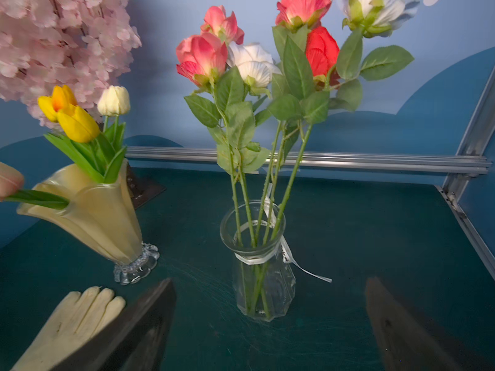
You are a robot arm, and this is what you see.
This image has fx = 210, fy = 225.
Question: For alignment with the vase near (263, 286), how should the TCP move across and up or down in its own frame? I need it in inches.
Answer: 0.2 in to the left, 7.7 in down.

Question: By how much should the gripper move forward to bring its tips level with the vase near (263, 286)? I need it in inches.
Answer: 6.0 in.

